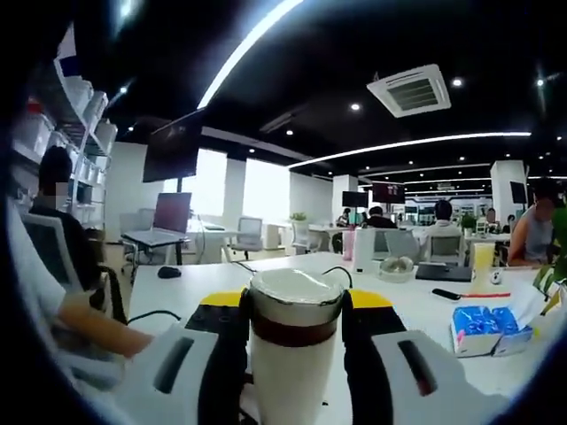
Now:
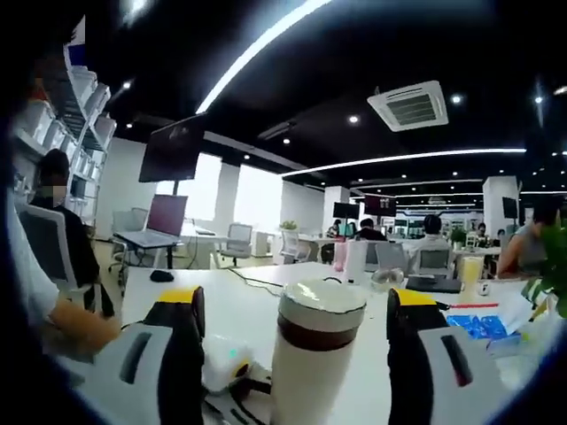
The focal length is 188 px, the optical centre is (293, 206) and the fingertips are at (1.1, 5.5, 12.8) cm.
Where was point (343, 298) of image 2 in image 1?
[318, 290]
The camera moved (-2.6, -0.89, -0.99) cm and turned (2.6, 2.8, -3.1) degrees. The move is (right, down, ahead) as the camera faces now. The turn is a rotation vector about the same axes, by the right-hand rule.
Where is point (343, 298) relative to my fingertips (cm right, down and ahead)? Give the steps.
Same point in image 1: (318, 290)
Lens distortion: too large to triangulate
Depth by eye ≈ 10.8 cm
Right of the camera ≈ 3.3 cm
Down from the camera ≈ 6.0 cm
Offset = (right, down, depth) - fingertips = (3.3, 6.0, 10.8) - (1.1, 5.5, 12.8) = (2.2, 0.5, -2.0) cm
If I closed now, would that point be between the fingertips? maybe
